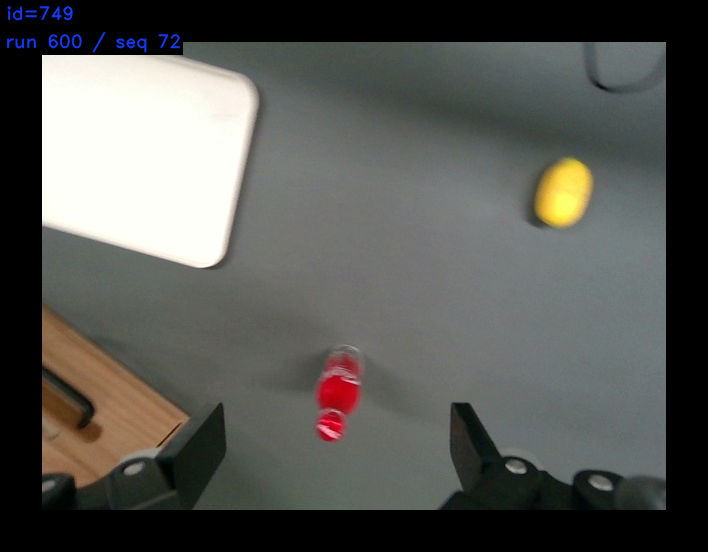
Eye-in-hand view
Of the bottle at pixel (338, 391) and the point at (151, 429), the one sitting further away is the point at (151, 429).
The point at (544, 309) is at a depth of 557 mm.
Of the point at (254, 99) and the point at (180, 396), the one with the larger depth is the point at (180, 396).
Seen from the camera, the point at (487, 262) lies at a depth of 548 mm.
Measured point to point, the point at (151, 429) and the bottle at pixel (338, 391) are 295 mm apart.
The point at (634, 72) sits 495 mm from the camera.
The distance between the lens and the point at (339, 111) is 519 mm.
